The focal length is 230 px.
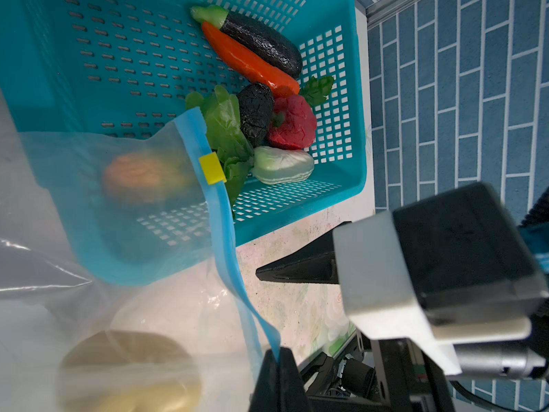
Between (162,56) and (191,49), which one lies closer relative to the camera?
(162,56)

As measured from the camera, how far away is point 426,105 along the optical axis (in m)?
0.59

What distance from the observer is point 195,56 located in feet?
0.91

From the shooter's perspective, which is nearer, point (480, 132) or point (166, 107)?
point (166, 107)

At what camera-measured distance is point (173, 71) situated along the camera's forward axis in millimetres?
260

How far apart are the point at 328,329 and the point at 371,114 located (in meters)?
0.56

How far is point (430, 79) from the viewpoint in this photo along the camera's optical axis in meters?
0.58

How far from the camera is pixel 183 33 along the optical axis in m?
0.27

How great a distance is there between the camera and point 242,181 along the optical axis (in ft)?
0.81

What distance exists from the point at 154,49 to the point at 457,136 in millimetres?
636

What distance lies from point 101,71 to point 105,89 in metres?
0.01

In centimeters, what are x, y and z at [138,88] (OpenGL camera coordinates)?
(-13.3, 10.6, -23.7)

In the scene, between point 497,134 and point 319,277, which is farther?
point 497,134

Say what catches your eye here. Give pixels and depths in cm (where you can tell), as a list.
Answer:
- light blue zipper (223, 228)
- eggplant (263, 38): 28.6 cm

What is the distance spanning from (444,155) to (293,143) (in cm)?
48.1

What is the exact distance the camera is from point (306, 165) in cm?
32.4

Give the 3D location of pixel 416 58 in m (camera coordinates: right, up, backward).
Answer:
(0.351, 0.336, -0.597)

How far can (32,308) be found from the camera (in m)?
0.17
